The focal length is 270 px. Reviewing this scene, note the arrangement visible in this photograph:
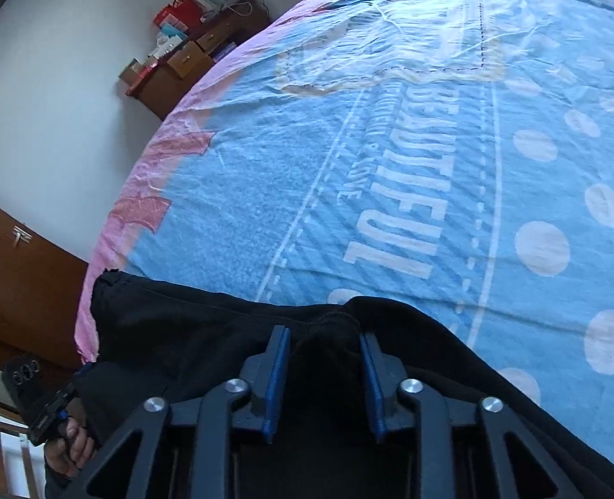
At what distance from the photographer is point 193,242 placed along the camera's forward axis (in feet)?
0.80

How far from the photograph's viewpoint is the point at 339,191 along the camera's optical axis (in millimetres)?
176

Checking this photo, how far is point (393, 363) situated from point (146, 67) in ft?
7.04

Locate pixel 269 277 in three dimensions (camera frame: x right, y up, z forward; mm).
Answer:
(-24, -18, 174)

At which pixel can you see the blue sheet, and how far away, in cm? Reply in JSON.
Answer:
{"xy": [406, 156], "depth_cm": 16.1}

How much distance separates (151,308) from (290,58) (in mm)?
386

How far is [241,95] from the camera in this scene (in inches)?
13.87

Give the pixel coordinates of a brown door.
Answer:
[1,276]

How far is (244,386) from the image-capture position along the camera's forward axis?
80 mm

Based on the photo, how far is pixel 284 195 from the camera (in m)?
0.20

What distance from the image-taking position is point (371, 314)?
0.407ft

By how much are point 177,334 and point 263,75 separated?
0.37 meters

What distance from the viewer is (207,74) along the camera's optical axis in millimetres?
490

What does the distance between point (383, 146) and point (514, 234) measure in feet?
0.34

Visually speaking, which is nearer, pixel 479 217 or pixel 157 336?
pixel 479 217

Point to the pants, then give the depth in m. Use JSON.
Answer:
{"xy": [183, 325], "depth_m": 0.186}

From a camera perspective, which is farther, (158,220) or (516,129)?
(158,220)

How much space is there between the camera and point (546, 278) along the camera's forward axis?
8.8 cm

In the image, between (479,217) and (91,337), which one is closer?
(479,217)

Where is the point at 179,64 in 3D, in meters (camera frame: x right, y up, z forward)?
(-0.801, 1.153, 1.285)
